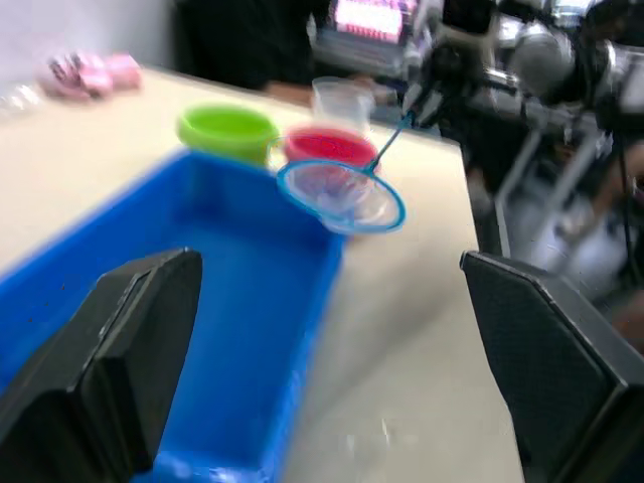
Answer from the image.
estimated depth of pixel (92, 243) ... 0.307 meters
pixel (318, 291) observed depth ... 0.299 meters
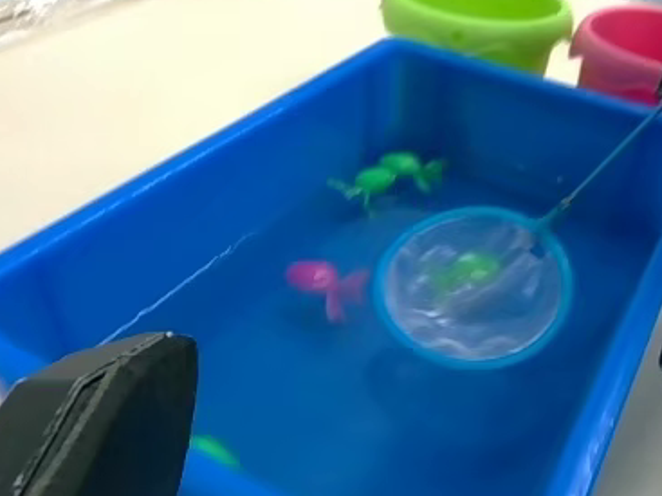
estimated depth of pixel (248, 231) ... 0.337 meters
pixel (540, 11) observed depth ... 0.491 meters
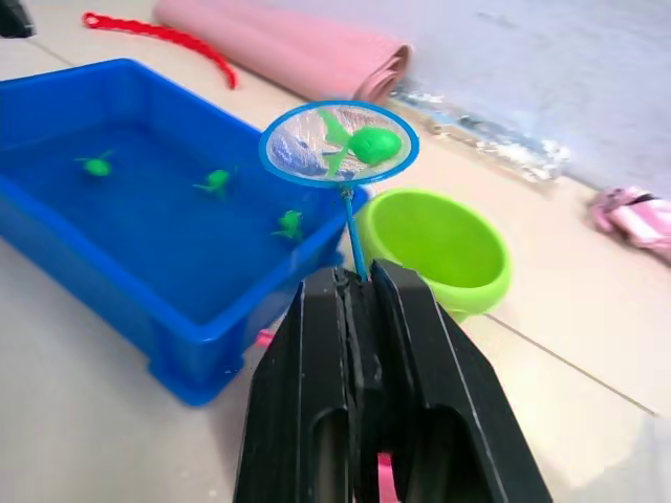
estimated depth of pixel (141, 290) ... 0.224 meters
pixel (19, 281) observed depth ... 0.289 meters
